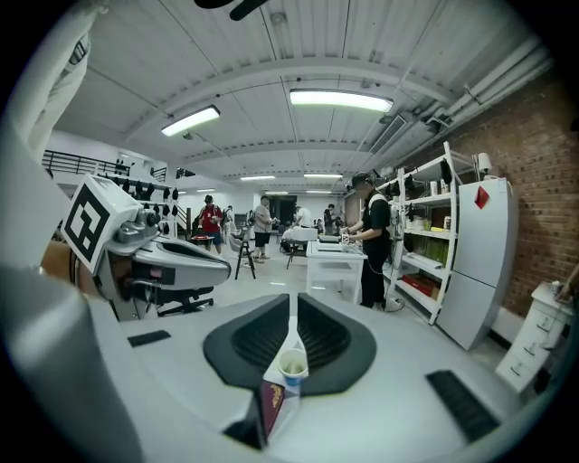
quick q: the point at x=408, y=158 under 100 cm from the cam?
No.
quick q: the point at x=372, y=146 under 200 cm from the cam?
No.
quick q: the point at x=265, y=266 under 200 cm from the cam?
No.
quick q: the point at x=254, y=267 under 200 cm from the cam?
No.
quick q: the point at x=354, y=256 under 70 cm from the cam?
No.
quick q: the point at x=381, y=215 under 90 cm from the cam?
No.
